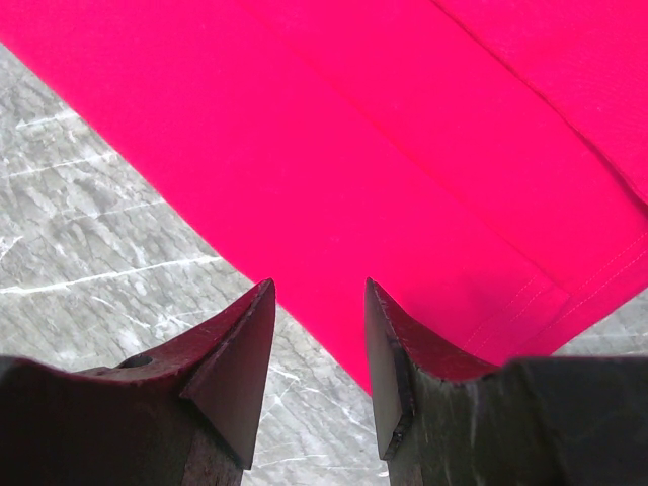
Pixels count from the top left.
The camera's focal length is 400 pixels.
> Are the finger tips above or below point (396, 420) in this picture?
above
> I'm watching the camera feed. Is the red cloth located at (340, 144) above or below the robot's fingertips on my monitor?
above
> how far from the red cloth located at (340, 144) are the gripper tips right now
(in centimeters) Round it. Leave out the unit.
10
